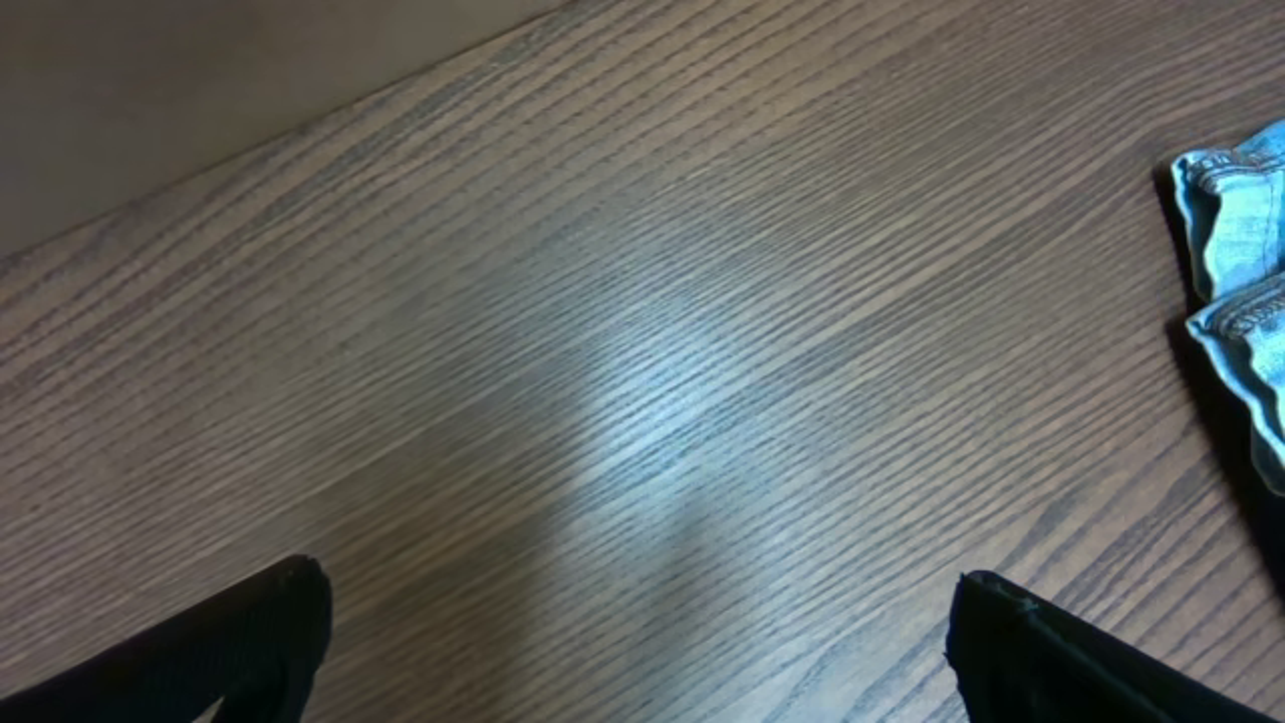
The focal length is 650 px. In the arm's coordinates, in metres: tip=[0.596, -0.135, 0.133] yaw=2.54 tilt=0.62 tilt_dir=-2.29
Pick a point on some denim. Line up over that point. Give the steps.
Denim: at (1243, 223)
Going straight down, the gripper lands at: (610, 520)
Gap right in the picture: about 0.241 m
Gap up in the picture: about 0.112 m
Picture right, in the arm's axes = (cos(yaw), sin(yaw)) = (cos(2.54), sin(2.54)) = (-0.824, 0.566)
Picture up, in the arm's axes = (-sin(yaw), cos(yaw)) = (-0.566, -0.824)
Move = gap right * picture right + gap up * picture up = 0.241 * (-0.824, 0.566) + 0.112 * (-0.566, -0.824) = (-0.262, 0.044) m
New position = tip + move = (0.596, -0.135) + (-0.262, 0.044) = (0.334, -0.091) m
Length of the move = sqrt((-0.262)^2 + 0.044^2) = 0.266 m
Lined up before the move (within 0.02 m)? 0.266 >= 0.02, so no
